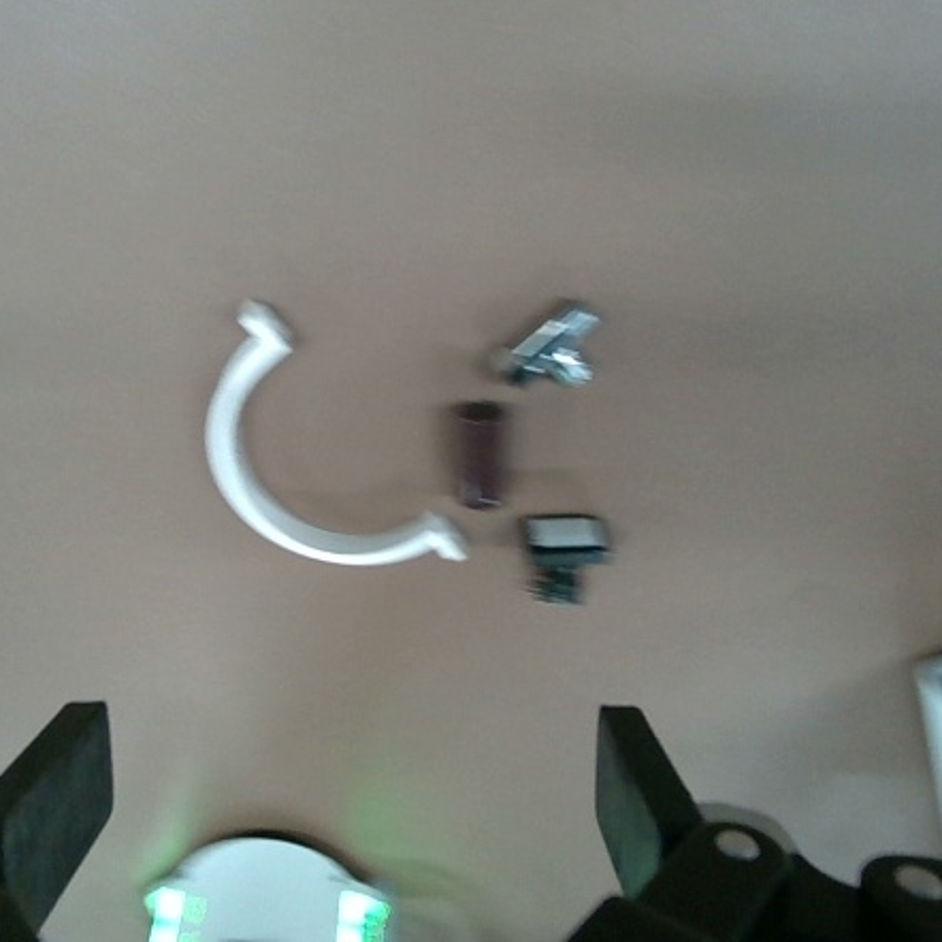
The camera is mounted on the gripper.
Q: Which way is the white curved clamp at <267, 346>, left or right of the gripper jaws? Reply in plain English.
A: Left, no doubt.
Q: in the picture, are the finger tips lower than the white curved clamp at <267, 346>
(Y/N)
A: Y.
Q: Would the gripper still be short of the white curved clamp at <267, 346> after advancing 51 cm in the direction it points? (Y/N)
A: N
